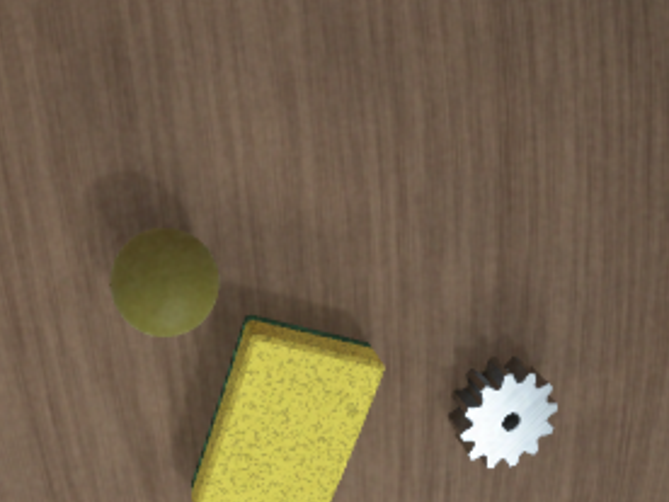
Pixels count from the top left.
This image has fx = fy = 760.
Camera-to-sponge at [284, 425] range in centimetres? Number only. 31.3
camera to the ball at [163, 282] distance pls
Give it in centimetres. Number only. 26.8
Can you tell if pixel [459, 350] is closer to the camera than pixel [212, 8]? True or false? False
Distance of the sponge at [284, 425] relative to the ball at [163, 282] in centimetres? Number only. 8.8
